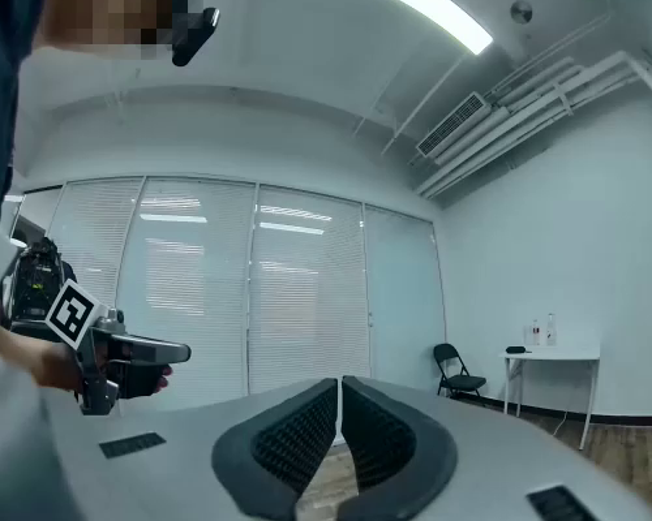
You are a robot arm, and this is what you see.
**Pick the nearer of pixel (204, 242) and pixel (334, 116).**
pixel (204, 242)

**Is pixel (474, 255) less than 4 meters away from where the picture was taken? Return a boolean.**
True

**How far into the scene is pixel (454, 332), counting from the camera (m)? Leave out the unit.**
2.16

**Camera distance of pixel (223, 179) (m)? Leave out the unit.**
1.76

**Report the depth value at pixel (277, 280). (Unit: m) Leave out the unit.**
1.69

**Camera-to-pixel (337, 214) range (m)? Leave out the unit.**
2.10

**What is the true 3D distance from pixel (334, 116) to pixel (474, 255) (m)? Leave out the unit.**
2.66

